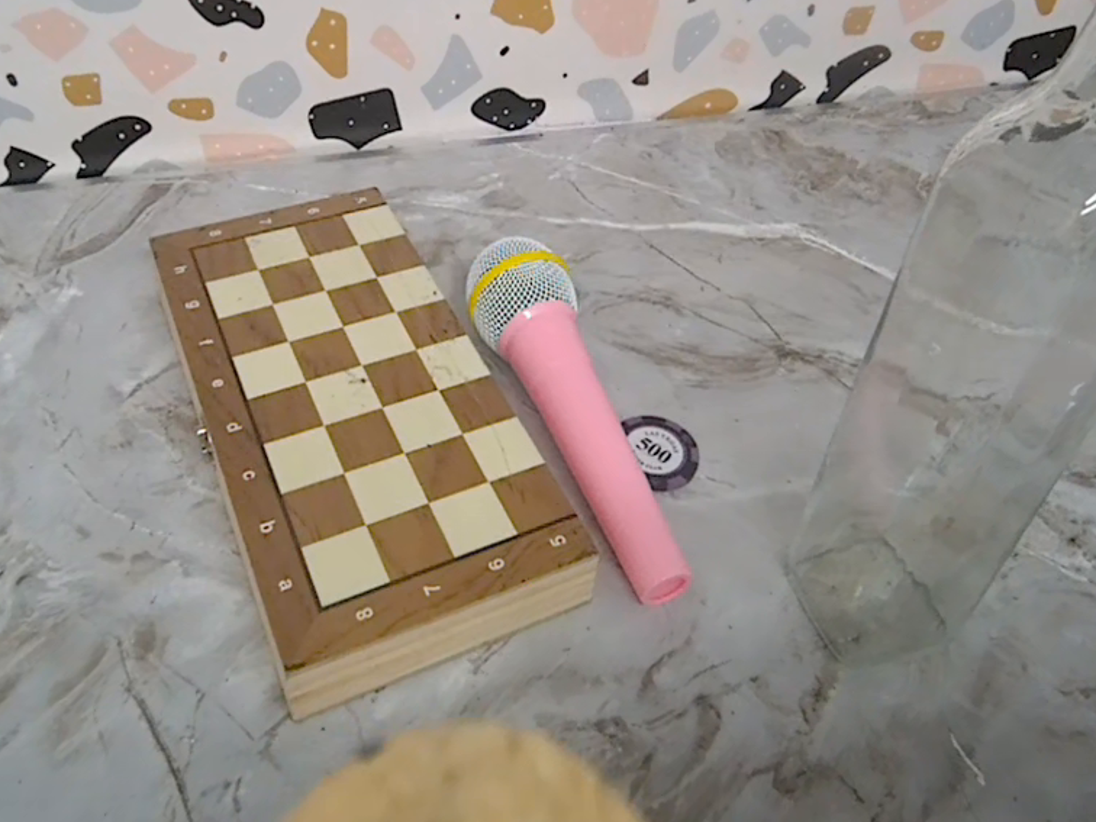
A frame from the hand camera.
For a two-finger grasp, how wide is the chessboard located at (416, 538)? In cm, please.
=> 11.8cm
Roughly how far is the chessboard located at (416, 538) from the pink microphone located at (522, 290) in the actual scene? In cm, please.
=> 12.6cm
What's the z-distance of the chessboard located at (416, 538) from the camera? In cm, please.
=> 36.1cm
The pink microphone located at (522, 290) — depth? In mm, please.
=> 438mm
